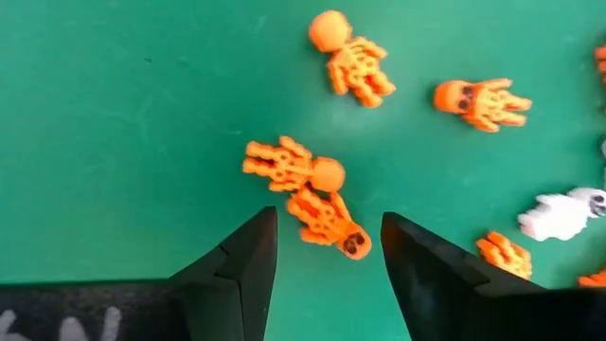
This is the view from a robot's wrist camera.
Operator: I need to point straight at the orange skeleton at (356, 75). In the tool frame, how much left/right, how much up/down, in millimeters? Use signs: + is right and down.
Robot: [7, -50]
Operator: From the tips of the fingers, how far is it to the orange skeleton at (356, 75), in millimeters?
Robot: 52
